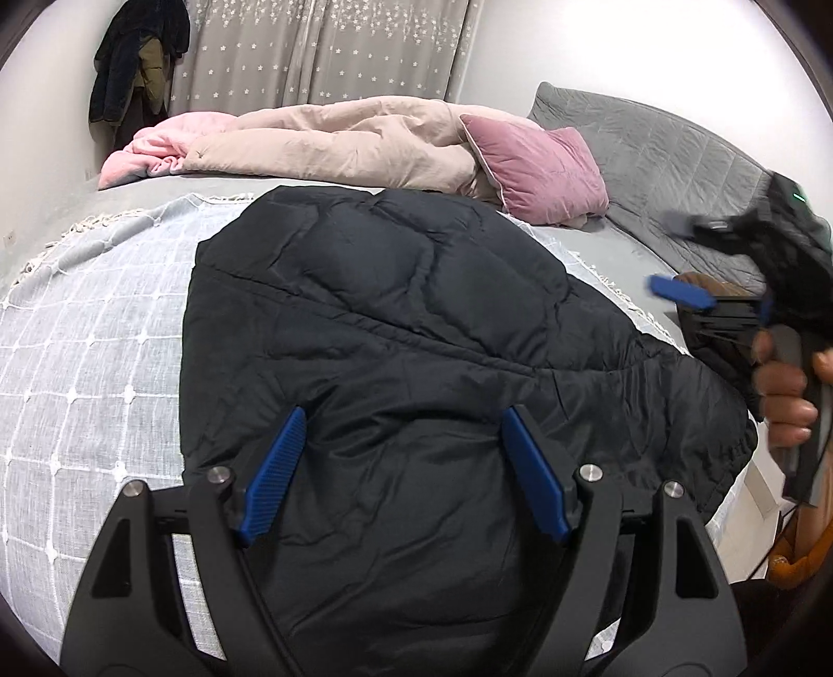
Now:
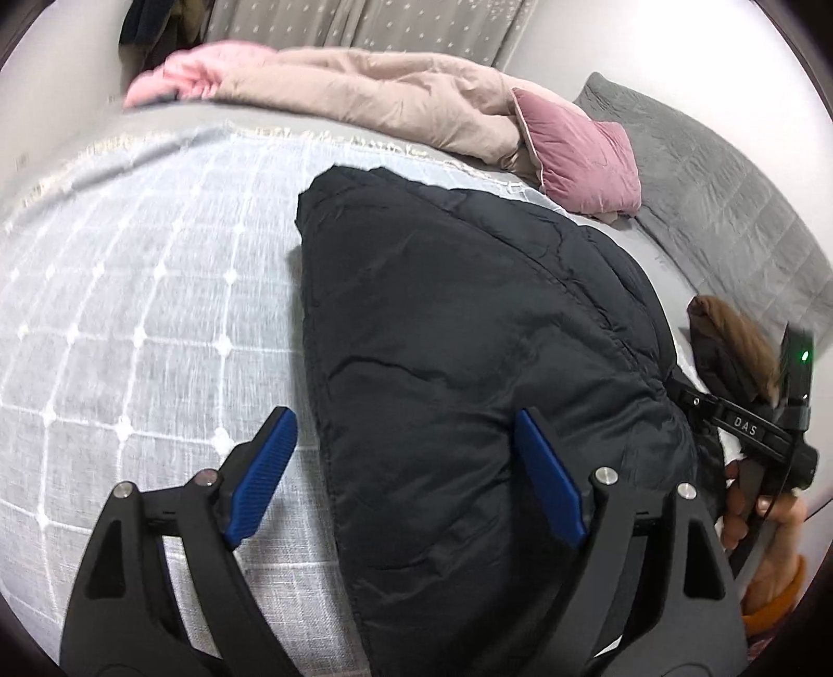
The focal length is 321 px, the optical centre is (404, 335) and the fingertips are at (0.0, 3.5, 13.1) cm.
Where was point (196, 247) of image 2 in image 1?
[173, 312]
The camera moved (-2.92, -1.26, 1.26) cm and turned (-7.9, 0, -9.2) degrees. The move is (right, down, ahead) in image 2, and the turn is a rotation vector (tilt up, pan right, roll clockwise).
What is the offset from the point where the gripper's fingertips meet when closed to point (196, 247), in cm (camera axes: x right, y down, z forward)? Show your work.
In image 1: (173, 312)
Lens distortion: too large to triangulate
Depth ≈ 20.6 cm
Right of the camera ≈ -16.3 cm
Down from the camera ≈ -6.9 cm
From the fingertips = (right, down, depth) - fingertips = (-16.3, -6.9, 20.6) - (0.0, 3.5, 13.1) = (-16.3, -10.4, 7.5) cm
Would the fingertips close on that exact spot? no
